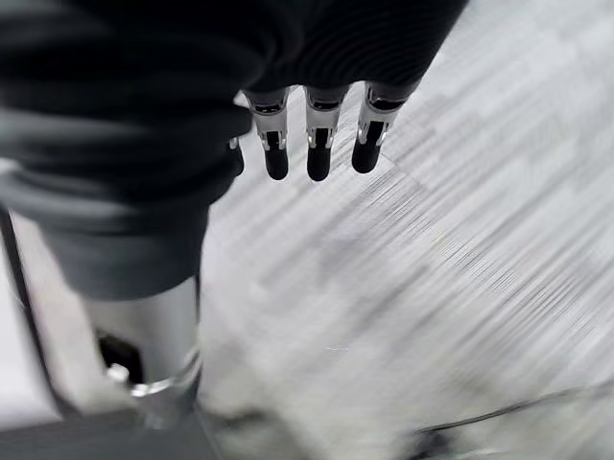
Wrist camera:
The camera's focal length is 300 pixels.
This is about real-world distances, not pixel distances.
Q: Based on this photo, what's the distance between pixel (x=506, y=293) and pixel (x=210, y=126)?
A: approx. 25.0 inches
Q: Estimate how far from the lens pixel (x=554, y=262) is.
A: approx. 21.1 inches
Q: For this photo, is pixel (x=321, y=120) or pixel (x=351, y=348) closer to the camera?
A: pixel (x=321, y=120)
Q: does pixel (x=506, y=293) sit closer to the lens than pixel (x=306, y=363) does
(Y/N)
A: Y
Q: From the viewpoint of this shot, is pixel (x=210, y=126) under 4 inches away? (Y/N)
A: Y
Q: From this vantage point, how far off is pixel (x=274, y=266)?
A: approx. 28.3 inches
